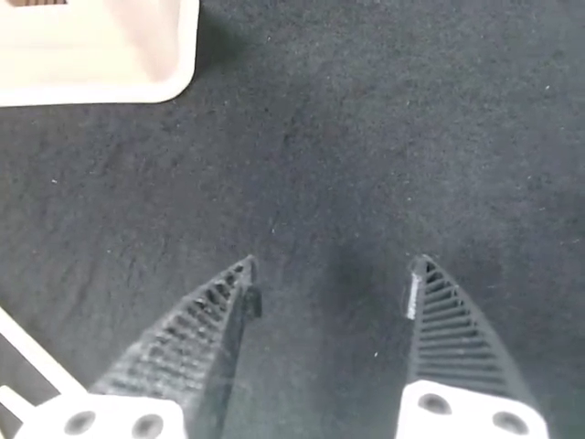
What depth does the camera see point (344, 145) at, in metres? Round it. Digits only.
0.18

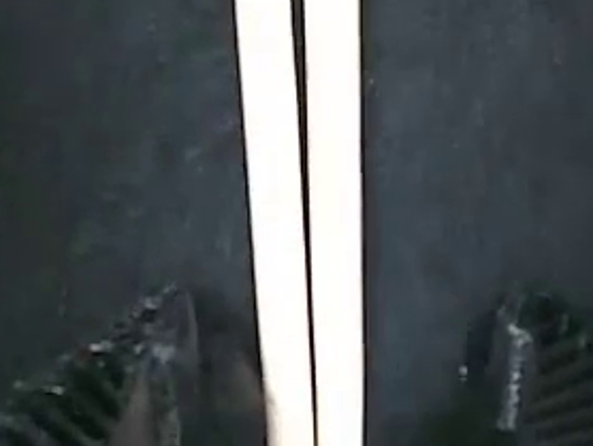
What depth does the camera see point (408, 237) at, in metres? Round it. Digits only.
0.11

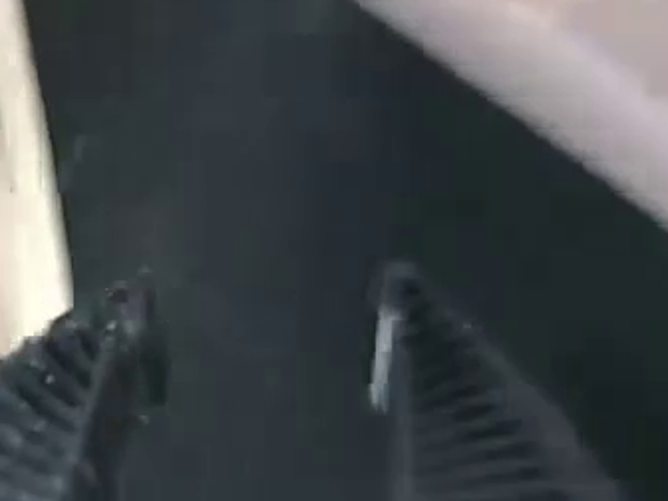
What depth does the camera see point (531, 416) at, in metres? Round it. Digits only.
0.10

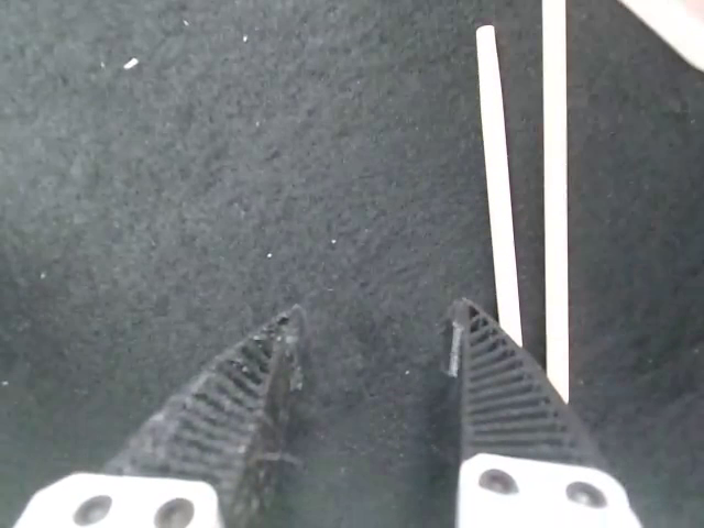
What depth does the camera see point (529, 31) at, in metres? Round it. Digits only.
0.14

